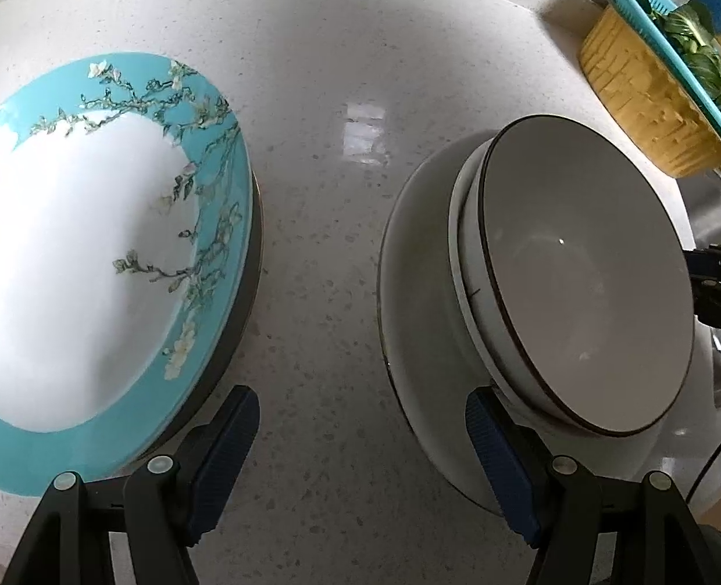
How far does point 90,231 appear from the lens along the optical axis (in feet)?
0.485

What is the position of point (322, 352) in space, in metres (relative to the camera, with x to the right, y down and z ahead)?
(-0.017, 0.027, 0.160)

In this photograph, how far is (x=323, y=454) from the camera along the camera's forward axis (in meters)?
0.147

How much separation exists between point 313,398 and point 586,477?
0.117 metres

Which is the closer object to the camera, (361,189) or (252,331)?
(252,331)

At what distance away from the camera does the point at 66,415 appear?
0.121 metres

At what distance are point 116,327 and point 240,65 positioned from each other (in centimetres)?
18.2

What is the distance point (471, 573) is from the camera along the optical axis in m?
0.142

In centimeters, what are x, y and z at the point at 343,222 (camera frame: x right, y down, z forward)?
(-0.9, -3.6, 18.1)

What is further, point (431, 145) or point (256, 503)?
point (431, 145)

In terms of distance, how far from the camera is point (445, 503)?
15.1cm

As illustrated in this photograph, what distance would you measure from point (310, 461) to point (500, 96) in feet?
0.945

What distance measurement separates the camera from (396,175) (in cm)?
19.7

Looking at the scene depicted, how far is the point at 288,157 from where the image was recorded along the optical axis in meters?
0.185

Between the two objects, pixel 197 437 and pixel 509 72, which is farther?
pixel 509 72

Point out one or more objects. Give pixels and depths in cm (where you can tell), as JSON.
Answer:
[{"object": "white plate", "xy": [420, 300]}, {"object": "teal floral plate", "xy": [82, 259], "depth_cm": 14.4}]

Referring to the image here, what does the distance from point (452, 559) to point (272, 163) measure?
9.06 inches

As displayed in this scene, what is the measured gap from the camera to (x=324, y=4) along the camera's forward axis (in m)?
0.238
